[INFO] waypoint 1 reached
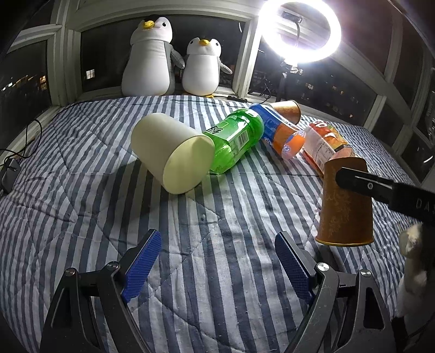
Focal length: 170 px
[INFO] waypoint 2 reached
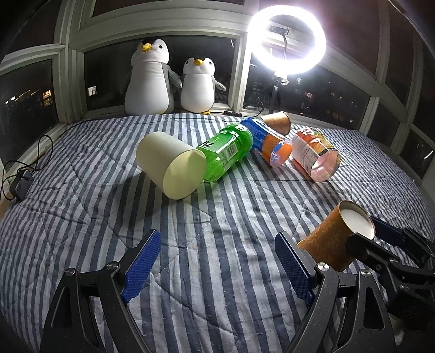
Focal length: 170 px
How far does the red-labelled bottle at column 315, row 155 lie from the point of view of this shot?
Approx. 10.5 inches.
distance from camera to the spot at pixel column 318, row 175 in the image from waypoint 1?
Approx. 10.7 inches.
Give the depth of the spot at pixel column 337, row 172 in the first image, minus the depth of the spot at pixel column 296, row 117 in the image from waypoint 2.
-21.6 inches.
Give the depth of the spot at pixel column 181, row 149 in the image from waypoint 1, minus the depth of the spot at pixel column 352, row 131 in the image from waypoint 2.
-16.5 inches.
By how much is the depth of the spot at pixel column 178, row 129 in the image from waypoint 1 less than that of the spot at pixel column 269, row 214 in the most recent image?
2.4 inches.
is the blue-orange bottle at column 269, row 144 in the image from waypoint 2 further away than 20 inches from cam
No.
